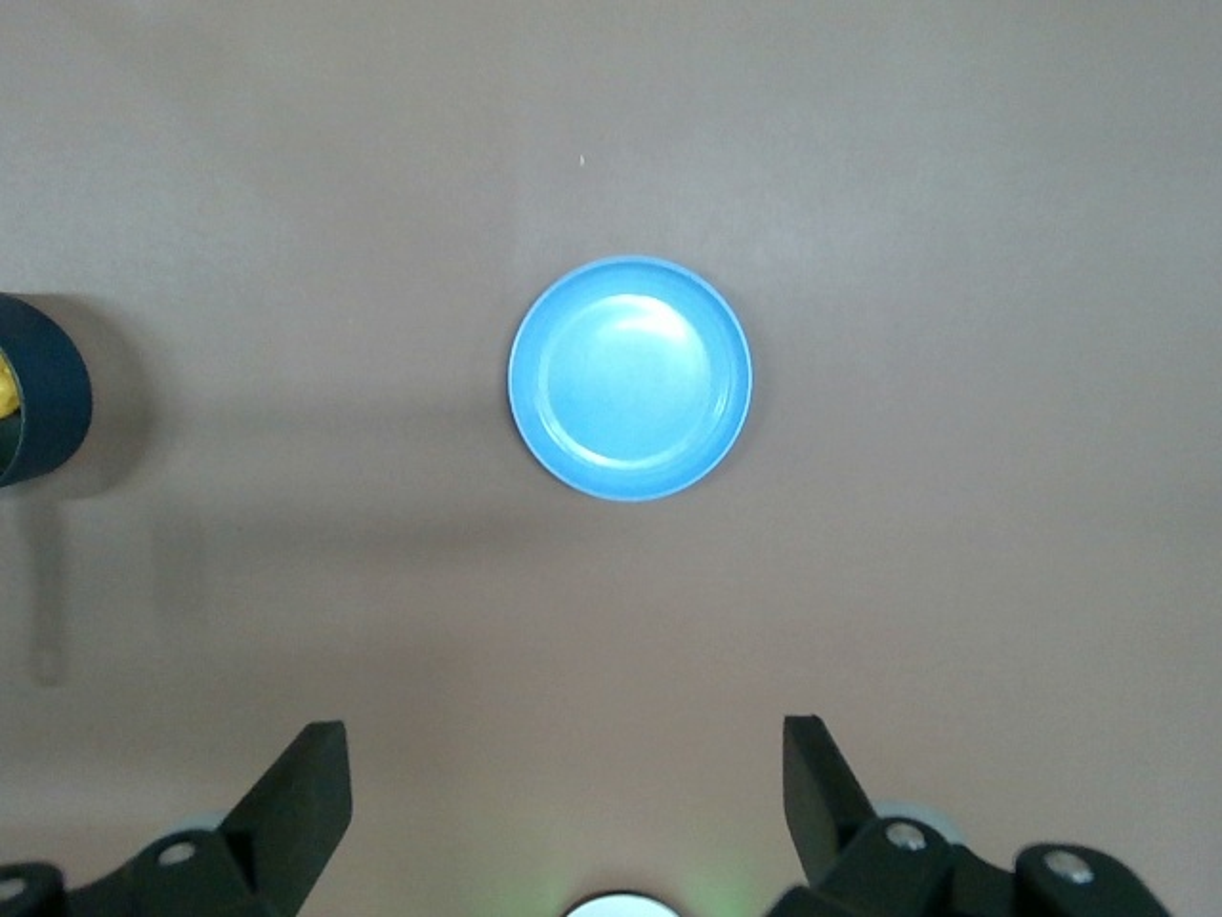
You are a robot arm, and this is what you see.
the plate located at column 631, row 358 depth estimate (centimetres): 60.5
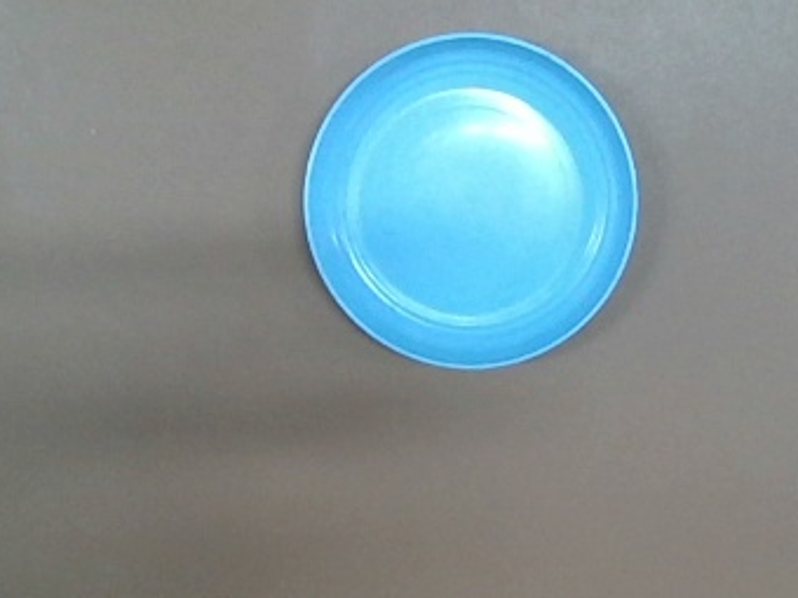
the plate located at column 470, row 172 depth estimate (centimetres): 54.0
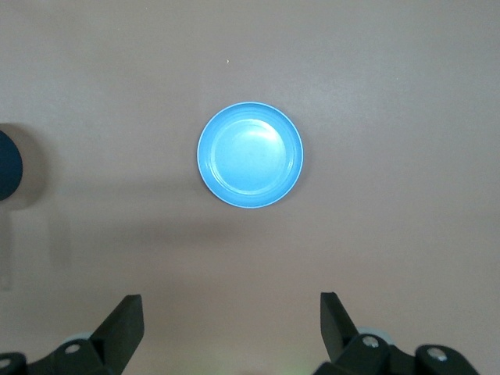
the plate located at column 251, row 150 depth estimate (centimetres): 56.9
